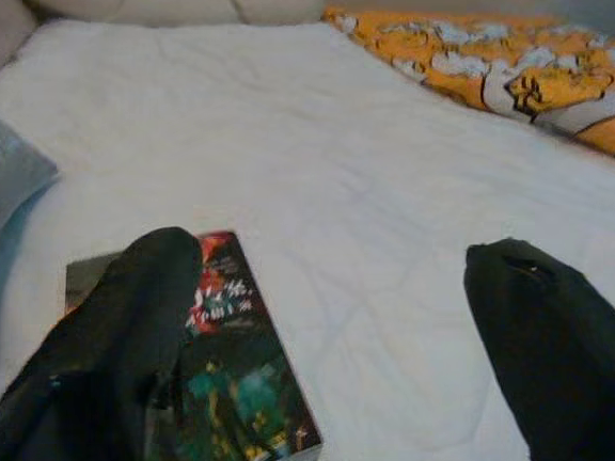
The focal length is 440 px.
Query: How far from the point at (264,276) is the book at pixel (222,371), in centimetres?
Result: 10.7 cm
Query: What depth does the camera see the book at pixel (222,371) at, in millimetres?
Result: 297 mm
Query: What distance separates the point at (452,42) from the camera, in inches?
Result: 43.3 in
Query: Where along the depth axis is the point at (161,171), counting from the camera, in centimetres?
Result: 50.8 cm
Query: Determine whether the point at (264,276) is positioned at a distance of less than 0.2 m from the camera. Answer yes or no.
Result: no
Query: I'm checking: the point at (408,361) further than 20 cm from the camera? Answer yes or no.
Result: yes
